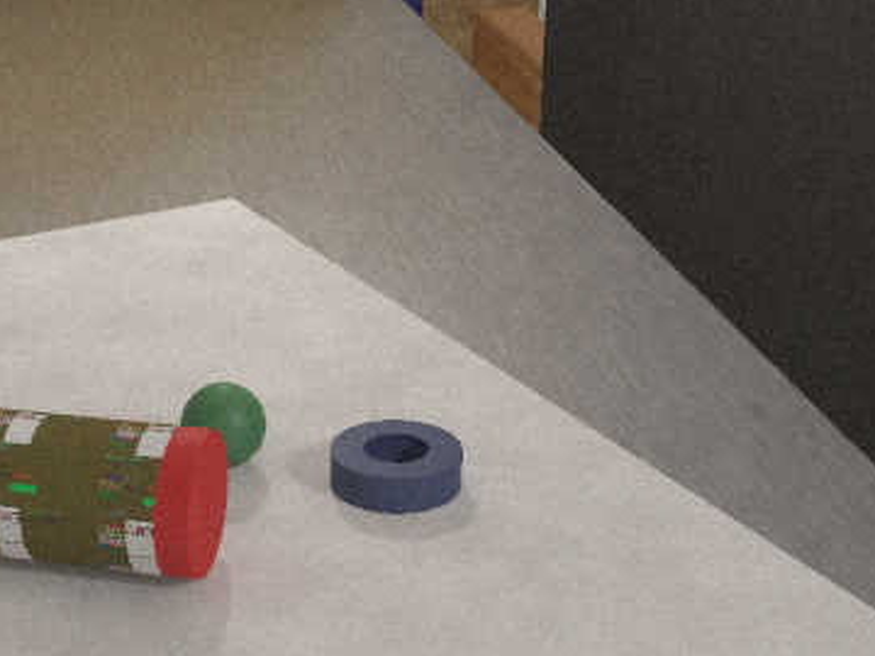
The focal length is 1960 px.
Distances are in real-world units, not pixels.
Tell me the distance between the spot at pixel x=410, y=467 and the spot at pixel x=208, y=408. About 103 mm.
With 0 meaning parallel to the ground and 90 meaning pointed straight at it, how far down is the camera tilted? About 23 deg.
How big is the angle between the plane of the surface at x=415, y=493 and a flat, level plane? About 90 deg.
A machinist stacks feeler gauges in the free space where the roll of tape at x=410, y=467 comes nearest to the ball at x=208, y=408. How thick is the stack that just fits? About 34 mm.
